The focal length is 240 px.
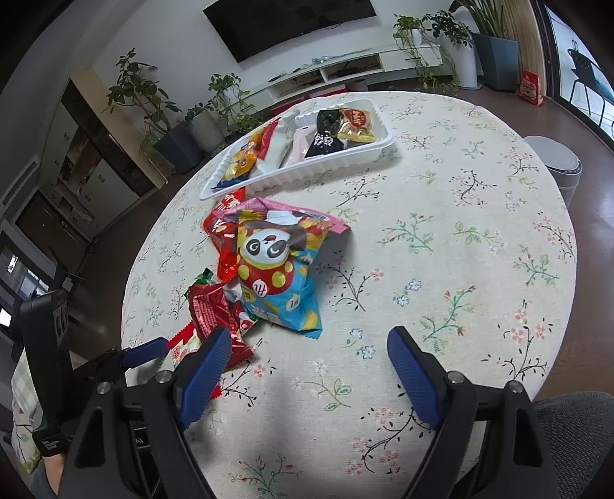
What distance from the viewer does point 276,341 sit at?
0.162m

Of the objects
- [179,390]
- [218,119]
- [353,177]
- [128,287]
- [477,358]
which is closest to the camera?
[179,390]

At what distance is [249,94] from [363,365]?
6.890 ft

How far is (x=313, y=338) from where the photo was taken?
0.152 metres

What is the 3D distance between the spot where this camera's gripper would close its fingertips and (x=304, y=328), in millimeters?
24

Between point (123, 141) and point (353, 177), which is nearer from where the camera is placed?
point (353, 177)

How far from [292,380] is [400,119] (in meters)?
0.347

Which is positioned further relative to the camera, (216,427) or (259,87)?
(259,87)

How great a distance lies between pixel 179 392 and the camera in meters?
0.063

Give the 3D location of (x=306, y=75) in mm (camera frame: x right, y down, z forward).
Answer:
(-16, -1585, 1479)

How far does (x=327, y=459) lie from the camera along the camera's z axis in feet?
0.316

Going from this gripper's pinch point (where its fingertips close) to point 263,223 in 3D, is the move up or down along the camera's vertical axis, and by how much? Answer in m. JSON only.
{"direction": "up", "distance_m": 0.066}

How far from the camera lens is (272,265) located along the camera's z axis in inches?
5.62

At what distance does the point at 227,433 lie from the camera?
0.125 metres

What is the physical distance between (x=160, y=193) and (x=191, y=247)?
2627 mm

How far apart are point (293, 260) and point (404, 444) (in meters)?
0.125

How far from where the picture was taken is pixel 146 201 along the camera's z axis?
2405mm

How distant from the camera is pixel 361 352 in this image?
133 mm

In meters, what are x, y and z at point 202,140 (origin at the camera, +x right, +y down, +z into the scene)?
(-0.998, -1.193, 1.843)

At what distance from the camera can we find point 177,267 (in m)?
0.273

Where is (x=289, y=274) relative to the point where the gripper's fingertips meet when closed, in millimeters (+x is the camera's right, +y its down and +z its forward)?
(-13, -32, 14)

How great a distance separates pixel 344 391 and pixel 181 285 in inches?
8.52

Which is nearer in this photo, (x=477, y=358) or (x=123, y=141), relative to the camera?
(x=477, y=358)

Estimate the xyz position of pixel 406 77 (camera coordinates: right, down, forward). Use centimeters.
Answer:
(85.8, -163.3, 140.8)

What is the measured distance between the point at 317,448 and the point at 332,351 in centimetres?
6.2

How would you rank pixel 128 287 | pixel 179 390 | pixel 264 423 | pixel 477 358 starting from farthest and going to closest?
pixel 128 287 → pixel 264 423 → pixel 477 358 → pixel 179 390

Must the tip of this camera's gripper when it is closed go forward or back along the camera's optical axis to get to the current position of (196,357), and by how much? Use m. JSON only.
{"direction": "back", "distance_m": 0.047}
